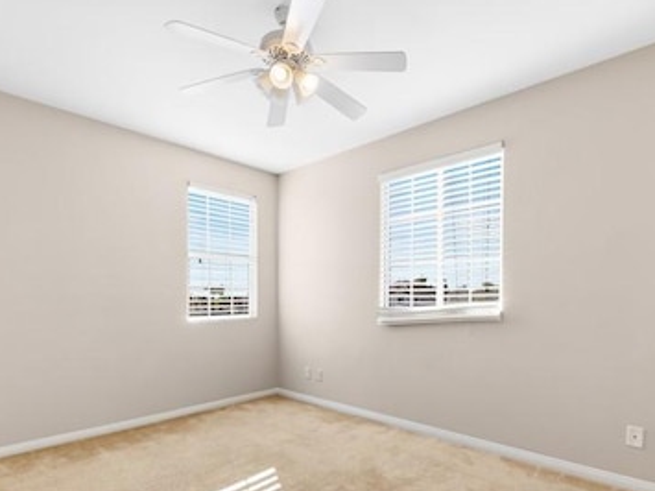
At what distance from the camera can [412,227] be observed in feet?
13.0

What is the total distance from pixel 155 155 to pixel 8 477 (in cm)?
278

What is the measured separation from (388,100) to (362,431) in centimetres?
268

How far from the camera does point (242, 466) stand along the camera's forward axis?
294 cm

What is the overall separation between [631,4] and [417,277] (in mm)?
2259

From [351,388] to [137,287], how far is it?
2202mm

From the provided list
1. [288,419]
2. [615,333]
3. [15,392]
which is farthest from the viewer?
[288,419]

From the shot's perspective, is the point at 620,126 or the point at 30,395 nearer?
the point at 620,126

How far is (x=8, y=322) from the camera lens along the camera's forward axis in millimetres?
3287

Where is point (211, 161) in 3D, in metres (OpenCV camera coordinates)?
(-1.17, -0.82, 4.71)

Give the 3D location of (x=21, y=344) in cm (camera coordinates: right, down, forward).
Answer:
(-228, 76, 333)

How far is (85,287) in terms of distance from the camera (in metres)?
3.72

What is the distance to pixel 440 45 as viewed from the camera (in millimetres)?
2782

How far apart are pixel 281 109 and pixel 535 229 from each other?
1892 millimetres

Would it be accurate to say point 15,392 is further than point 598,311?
Yes

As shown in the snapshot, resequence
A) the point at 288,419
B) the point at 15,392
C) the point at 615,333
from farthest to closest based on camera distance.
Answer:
the point at 288,419, the point at 15,392, the point at 615,333

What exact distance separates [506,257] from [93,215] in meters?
3.32

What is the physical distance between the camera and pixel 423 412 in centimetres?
363

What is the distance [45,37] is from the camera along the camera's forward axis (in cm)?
277

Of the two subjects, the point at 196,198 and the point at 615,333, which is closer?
the point at 615,333

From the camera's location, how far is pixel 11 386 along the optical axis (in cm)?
324

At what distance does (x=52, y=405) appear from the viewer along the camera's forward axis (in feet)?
11.2

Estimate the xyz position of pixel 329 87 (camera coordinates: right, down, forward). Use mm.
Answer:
(16, -832, 2535)
